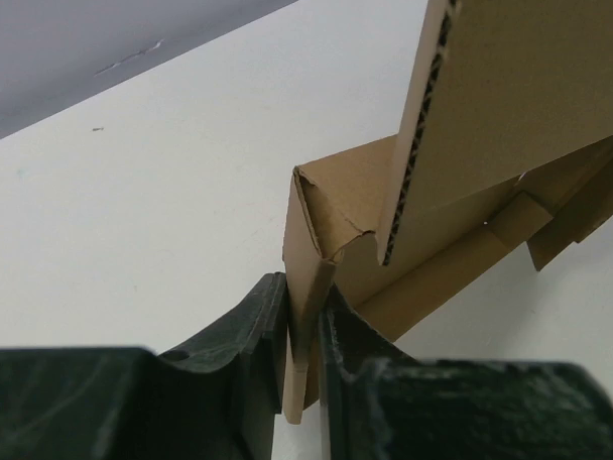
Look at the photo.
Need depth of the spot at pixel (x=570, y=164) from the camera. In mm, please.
about 238 millimeters
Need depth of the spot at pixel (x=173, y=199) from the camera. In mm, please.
about 352 millimeters
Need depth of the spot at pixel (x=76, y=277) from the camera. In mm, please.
about 303 millimeters
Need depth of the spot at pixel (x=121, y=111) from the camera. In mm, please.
about 454 millimeters
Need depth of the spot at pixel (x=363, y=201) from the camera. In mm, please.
about 111 millimeters
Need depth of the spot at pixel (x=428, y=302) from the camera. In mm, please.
about 247 millimeters
